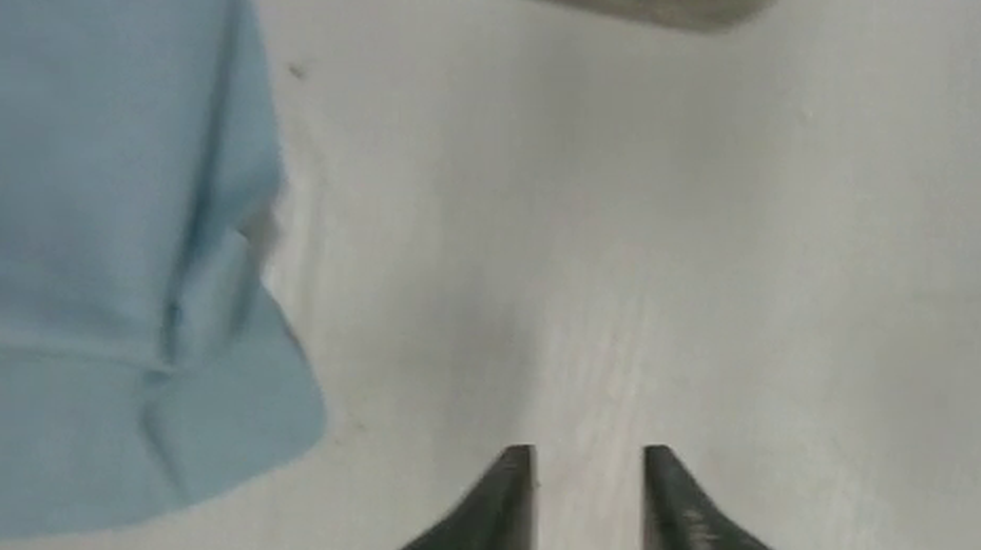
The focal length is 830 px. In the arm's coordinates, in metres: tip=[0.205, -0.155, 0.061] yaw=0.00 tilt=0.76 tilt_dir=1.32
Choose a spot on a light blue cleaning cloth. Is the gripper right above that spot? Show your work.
Light blue cleaning cloth: pixel (108, 371)
Where the gripper would land: (537, 408)
Gap right in the image ≈ -0.093 m
Gap up in the image ≈ 0.013 m
Image right, in the arm's axes = (cos(yaw), sin(yaw)) = (cos(0.00), sin(0.00)) = (1.000, 0.000)
Image up, in the arm's axes = (-sin(yaw), cos(yaw)) = (0.000, 1.000)
Move = gap right × image right + gap up × image up = -0.093 × (1.000, 0.000) + 0.013 × (0.000, 1.000) = (-0.093, 0.013) m
New position = tip + move = (0.205, -0.155) + (-0.093, 0.013) = (0.112, -0.142) m
Length of the move = √((-0.093)² + 0.013²) = 0.094 m
Lined up (within 0.02 m)? 0.094 ≥ 0.02, so no
